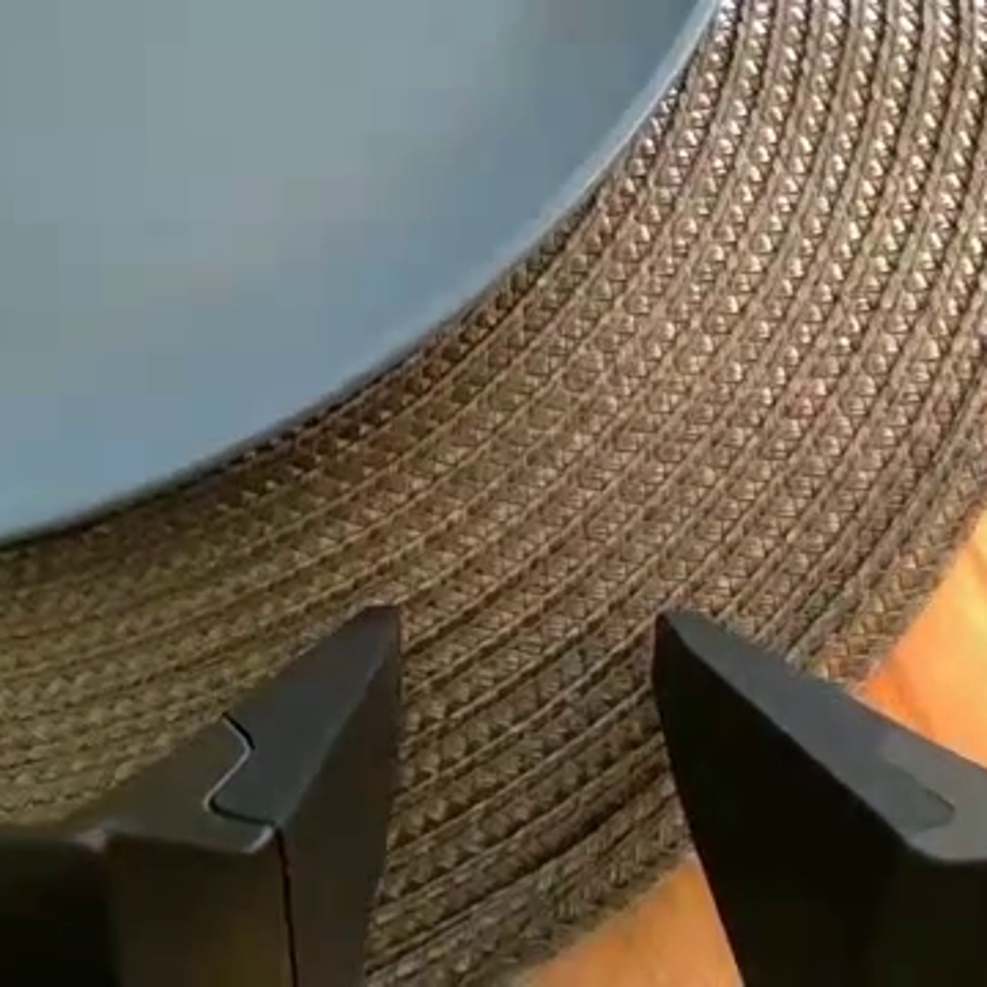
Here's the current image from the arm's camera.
Query: how far forward must the claw go to be level with the plate at x=69, y=248
Give it in centimeters.
Result: about 3.9cm
Query: sideways + vertical offset from gripper axis to the plate at x=69, y=248
Give it in centimeters.
Result: left by 6.7cm, then up by 4.4cm
